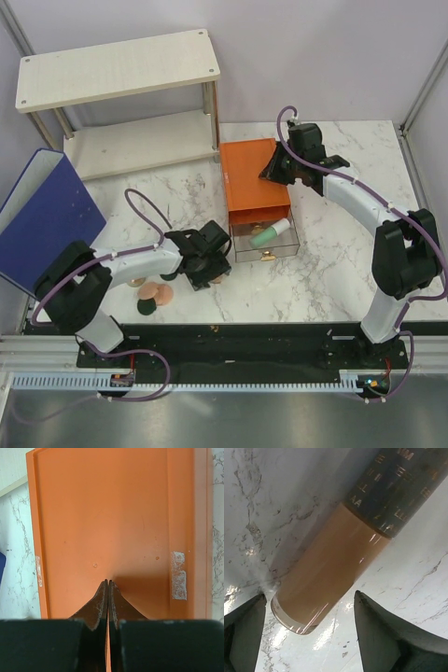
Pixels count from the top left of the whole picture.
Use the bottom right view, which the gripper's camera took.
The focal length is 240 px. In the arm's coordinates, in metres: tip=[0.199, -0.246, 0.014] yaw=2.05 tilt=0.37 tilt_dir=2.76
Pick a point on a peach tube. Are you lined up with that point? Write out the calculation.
Peach tube: pixel (325, 566)
Going straight down, the gripper lands at: (307, 599)
Offset right in the image ≈ 0.006 m
Offset up in the image ≈ 0.034 m
Image right, in the arm's axes = (cos(yaw), sin(yaw)) = (cos(2.05), sin(2.05)) = (-0.461, 0.887)
Image up, in the arm's axes = (-sin(yaw), cos(yaw)) = (-0.887, -0.461)
Move = offset right × image right + offset up × image up = 0.006 × (-0.461, 0.887) + 0.034 × (-0.887, -0.461) = (-0.033, -0.010) m
Target = tip + move = (0.199, -0.246) + (-0.033, -0.010) = (0.166, -0.256) m
Length of the move = √((-0.033)² + (-0.010)²) = 0.034 m
Lined up (within 0.02 m)? 0.034 ≥ 0.02, so no
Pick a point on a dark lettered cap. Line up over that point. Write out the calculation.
Dark lettered cap: pixel (403, 475)
Going straight down, the gripper lands at: (307, 599)
Offset right in the image ≈ 0.041 m
Offset up in the image ≈ 0.075 m
Image right, in the arm's axes = (cos(yaw), sin(yaw)) = (cos(2.05), sin(2.05)) = (-0.461, 0.887)
Image up, in the arm's axes = (-sin(yaw), cos(yaw)) = (-0.887, -0.461)
Move = offset right × image right + offset up × image up = 0.041 × (-0.461, 0.887) + 0.075 × (-0.887, -0.461) = (-0.085, 0.002) m
Target = tip + move = (0.199, -0.246) + (-0.085, 0.002) = (0.114, -0.244) m
Length of the move = √((-0.085)² + 0.002²) = 0.085 m
Lined up before moving (within 0.02 m)? 0.085 ≥ 0.02, so no
